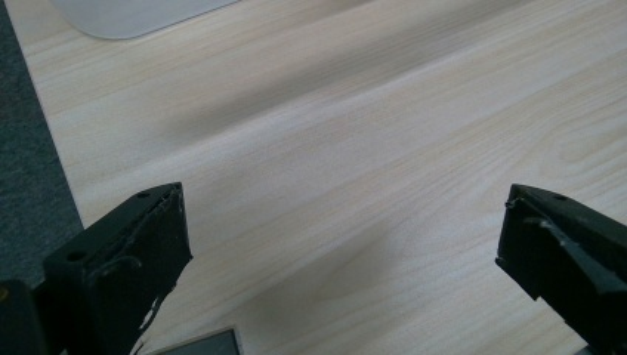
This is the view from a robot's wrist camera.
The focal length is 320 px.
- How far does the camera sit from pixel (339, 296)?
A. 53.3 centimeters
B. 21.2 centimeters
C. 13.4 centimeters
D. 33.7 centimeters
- C
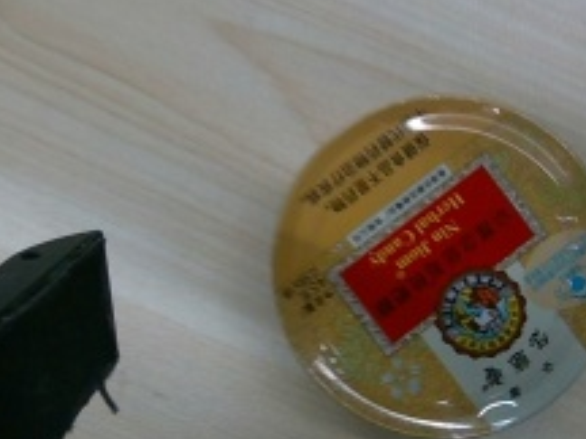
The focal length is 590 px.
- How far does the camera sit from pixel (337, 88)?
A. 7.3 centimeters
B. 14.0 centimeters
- B
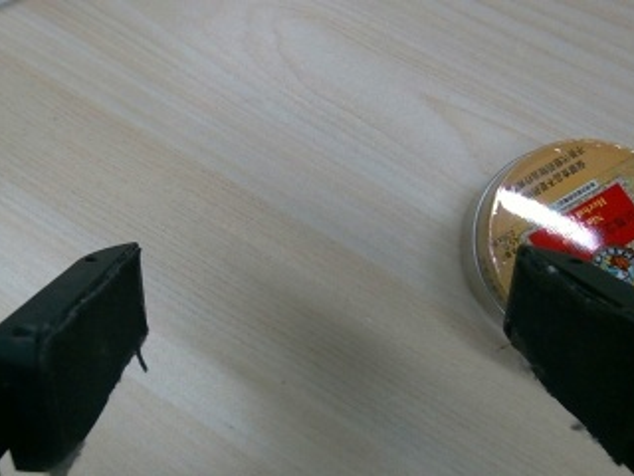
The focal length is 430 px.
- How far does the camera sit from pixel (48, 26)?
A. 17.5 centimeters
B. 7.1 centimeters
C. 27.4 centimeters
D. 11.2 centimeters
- A
